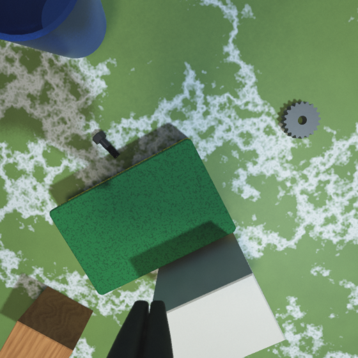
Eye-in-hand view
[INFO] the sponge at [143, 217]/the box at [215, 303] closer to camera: the box
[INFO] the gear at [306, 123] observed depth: 0.21 m
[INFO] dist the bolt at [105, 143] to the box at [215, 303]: 0.14 m
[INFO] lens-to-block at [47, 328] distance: 0.20 m
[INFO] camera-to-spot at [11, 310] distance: 0.25 m
